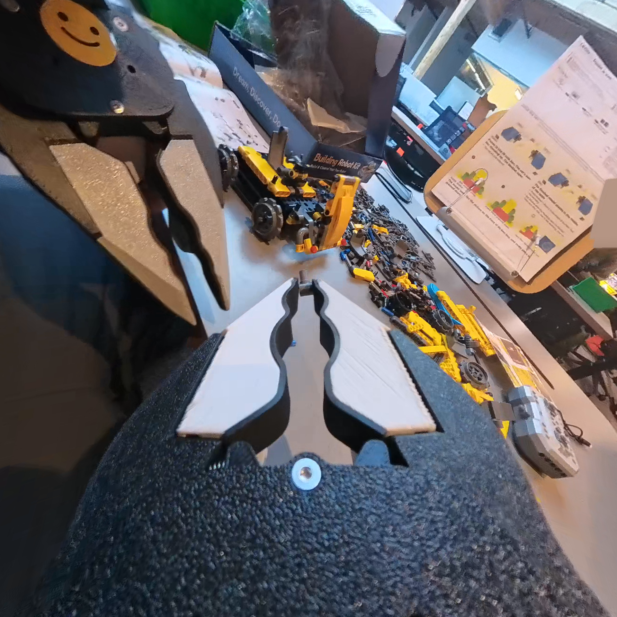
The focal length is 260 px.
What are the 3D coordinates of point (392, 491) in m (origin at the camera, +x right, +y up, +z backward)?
(0.016, -0.035, -0.049)

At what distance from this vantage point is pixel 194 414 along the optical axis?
6.7 cm

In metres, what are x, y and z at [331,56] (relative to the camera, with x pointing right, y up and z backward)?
(0.043, 0.466, -0.478)

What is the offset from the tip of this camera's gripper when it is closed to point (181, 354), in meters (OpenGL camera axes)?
(-0.094, -0.049, -0.040)

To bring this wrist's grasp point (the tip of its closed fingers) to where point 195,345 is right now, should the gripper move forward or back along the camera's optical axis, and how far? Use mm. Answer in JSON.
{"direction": "forward", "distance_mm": 35}

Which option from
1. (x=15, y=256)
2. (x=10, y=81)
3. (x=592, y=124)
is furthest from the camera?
(x=592, y=124)

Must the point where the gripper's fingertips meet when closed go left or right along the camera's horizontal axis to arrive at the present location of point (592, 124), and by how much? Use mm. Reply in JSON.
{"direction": "right", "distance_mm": 575}

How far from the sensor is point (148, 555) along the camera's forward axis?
0.041 meters

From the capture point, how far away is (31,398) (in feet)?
0.574

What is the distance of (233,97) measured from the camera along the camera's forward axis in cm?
43.2

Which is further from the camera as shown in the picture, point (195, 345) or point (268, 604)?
point (195, 345)

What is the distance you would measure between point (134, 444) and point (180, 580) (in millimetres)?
31

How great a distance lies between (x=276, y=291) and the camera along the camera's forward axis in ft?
0.400

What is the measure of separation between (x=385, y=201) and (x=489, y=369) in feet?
1.405

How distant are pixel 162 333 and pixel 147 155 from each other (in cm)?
13.8

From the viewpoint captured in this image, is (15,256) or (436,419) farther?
(15,256)

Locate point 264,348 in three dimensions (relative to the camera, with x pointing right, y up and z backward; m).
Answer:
(-0.015, -0.014, -0.088)

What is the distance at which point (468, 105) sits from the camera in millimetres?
3376

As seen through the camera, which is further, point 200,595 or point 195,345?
point 195,345

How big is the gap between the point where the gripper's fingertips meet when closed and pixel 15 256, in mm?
249

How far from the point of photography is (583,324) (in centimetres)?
164.4

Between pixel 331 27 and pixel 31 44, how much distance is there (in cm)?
51.7

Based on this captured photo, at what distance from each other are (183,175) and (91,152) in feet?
0.132

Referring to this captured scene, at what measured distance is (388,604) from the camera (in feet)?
0.122

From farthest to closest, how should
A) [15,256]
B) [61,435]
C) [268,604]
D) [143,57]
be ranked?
[15,256] > [61,435] > [143,57] > [268,604]

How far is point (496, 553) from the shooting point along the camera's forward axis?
0.137 ft

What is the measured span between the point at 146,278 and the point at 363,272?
0.256 meters
